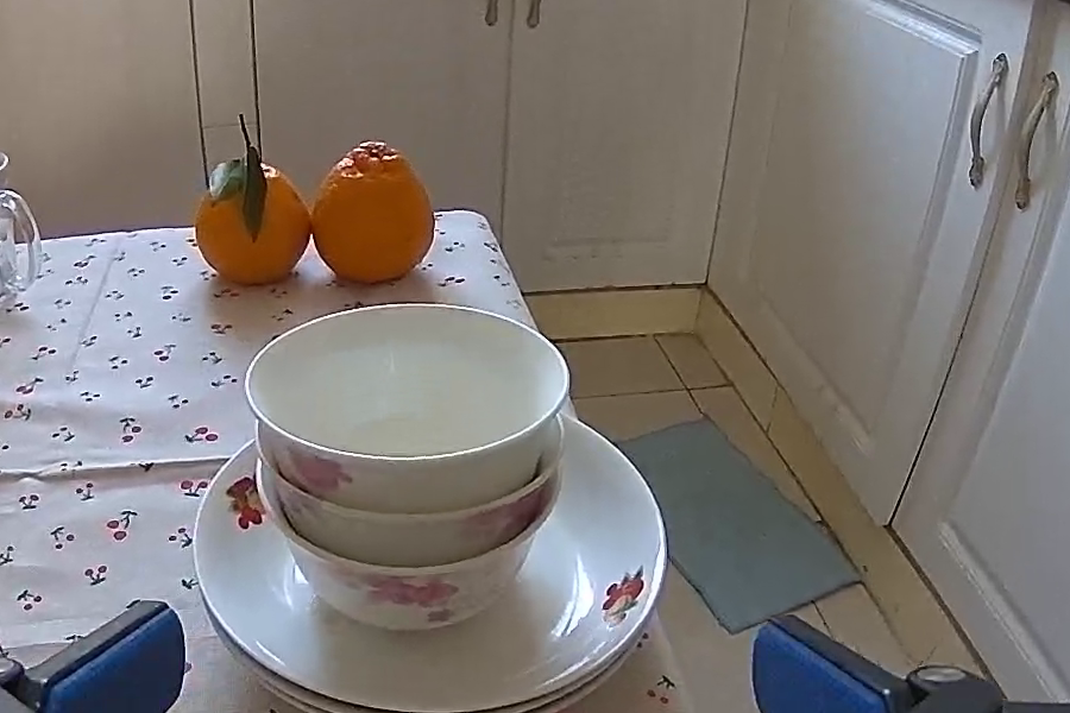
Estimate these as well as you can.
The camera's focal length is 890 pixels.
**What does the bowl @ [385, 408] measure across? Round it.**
Around 10 cm

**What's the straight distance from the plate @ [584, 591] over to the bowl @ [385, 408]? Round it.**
Around 11 cm

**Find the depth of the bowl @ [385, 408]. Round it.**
Around 32 cm

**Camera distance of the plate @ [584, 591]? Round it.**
Around 34 cm

